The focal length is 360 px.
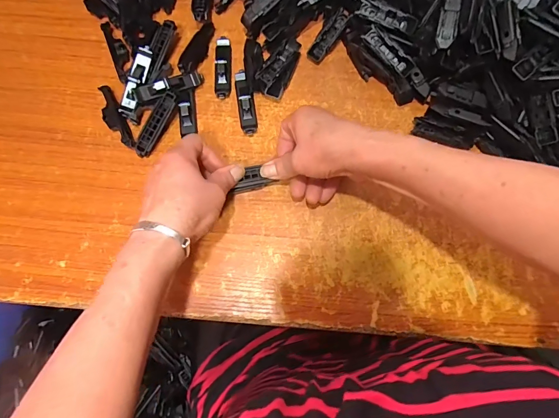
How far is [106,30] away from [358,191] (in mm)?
361

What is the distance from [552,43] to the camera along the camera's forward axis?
0.37 meters

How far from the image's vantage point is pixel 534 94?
0.39 metres

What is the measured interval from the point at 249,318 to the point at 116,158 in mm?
231

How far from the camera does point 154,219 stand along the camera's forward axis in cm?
28.8

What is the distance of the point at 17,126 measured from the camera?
15.95 inches

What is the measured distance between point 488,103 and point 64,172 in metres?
0.47

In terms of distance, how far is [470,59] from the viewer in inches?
15.41

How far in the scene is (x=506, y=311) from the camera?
0.36m

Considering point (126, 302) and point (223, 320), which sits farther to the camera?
point (223, 320)

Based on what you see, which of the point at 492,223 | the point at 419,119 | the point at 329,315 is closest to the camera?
the point at 492,223

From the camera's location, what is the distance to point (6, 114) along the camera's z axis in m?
0.41

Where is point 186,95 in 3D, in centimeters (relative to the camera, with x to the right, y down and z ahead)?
(-10.8, -13.1, 41.0)

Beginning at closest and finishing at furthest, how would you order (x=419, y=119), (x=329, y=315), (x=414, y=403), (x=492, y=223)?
(x=414, y=403) < (x=492, y=223) < (x=329, y=315) < (x=419, y=119)

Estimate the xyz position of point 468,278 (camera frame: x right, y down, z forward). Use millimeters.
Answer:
(197, 72, 371)

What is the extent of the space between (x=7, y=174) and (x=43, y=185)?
0.04 metres

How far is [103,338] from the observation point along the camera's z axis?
0.24 m

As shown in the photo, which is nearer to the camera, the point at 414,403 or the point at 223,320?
the point at 414,403

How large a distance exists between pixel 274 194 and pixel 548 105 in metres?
0.30

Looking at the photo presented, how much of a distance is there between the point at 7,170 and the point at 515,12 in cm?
57.6

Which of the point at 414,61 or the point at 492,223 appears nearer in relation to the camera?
the point at 492,223

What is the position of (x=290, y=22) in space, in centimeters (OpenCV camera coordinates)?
(1.3, -21.3, 40.4)

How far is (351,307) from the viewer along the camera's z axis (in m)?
0.37
